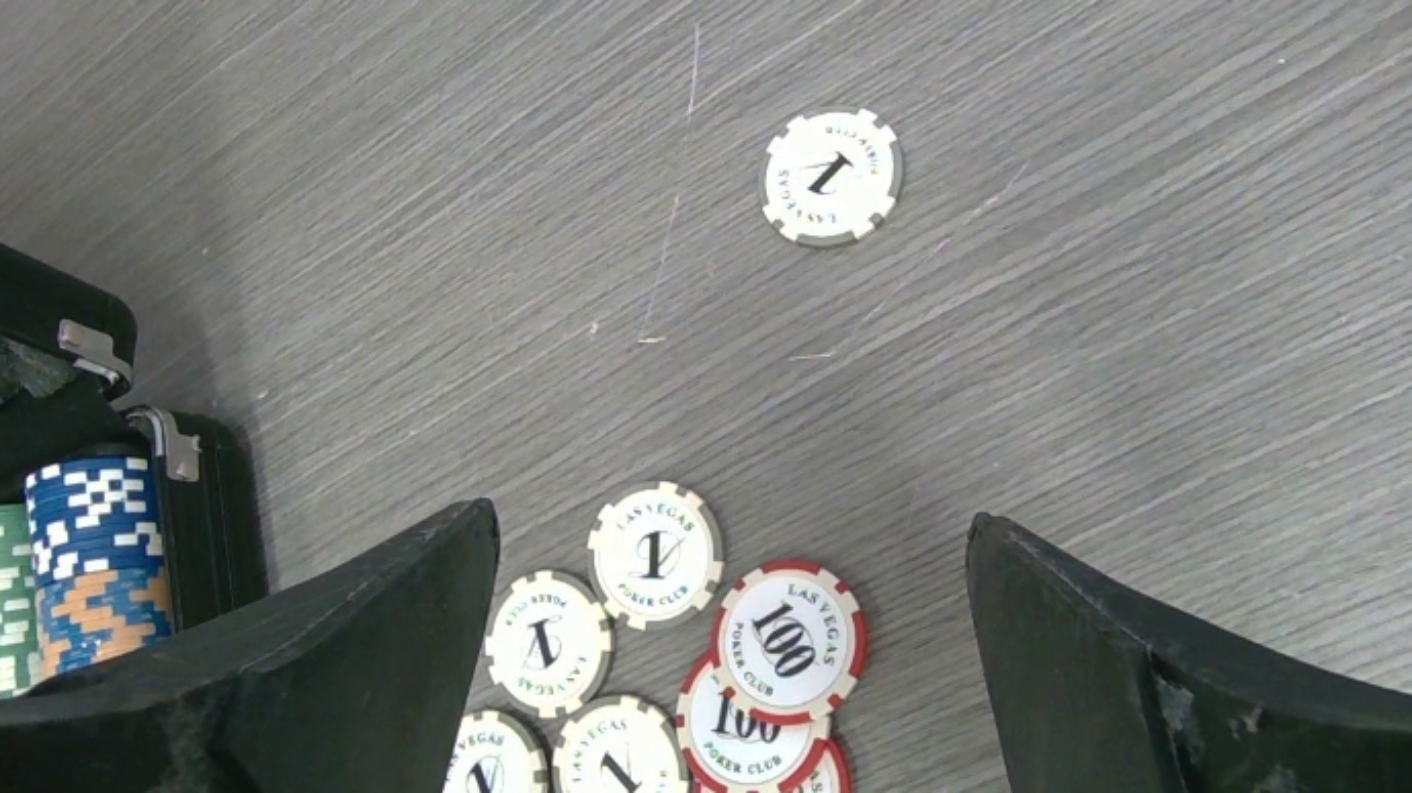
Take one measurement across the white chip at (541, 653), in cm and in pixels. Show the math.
Real size ~ 3.7 cm
Edges: (511, 695), (589, 590)
Size in pixels = sqrt((589 - 511)**2 + (695 - 590)**2) = 131 px
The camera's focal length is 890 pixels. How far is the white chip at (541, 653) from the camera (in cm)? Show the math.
Depth = focal length * real size / size in pixels = 890 * 3.7 / 131 = 25.1 cm
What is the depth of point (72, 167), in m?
0.35
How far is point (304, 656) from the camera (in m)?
0.09
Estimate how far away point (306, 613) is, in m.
0.10
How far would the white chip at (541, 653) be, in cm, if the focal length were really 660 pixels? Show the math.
Depth = focal length * real size / size in pixels = 660 * 3.7 / 131 = 18.6 cm
